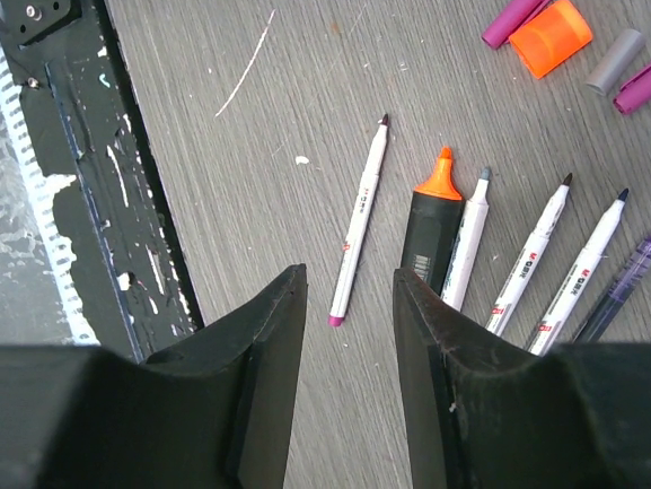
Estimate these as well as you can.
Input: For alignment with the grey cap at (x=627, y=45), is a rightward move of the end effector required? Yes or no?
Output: Yes.
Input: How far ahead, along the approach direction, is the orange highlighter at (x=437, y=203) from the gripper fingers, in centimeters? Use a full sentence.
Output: Ignoring sideways offset, the orange highlighter at (x=437, y=203) is ahead of the fingertips along the gripper's axis by 8.3 cm.
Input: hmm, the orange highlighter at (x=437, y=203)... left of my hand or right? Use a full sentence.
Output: With the gripper as reference, the orange highlighter at (x=437, y=203) sits to the right.
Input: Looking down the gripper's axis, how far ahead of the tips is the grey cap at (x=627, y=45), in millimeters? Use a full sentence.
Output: Only counting the approach direction, the grey cap at (x=627, y=45) is forward of the fingertip plane by 118 mm.
